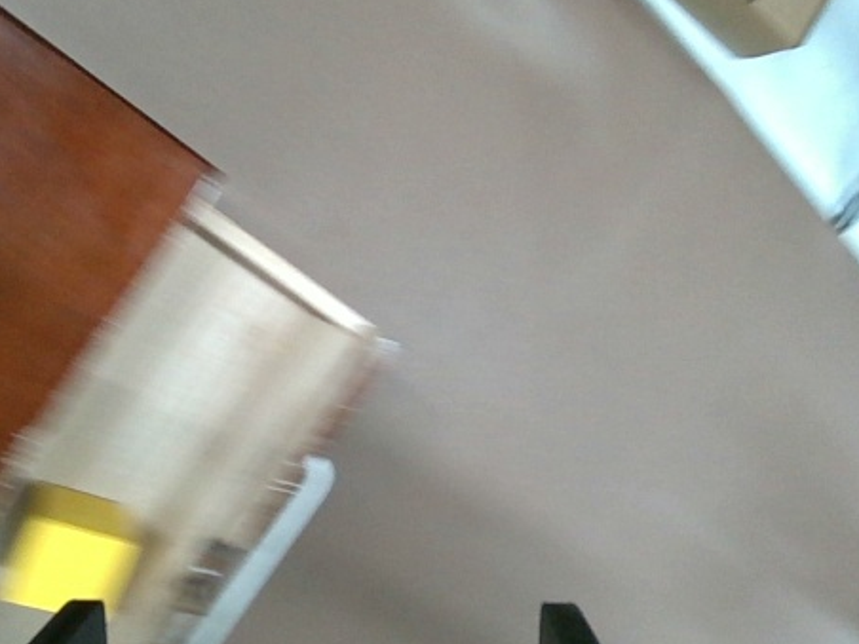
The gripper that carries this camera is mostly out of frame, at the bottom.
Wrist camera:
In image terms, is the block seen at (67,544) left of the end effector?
Yes.

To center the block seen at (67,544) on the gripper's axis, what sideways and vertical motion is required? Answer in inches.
Left 6.0 in, then down 2.2 in.

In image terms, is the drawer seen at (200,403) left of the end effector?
Yes.

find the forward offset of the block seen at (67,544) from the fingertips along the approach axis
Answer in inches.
9.0 in.

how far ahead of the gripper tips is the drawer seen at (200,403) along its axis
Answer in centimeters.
39.9 cm.

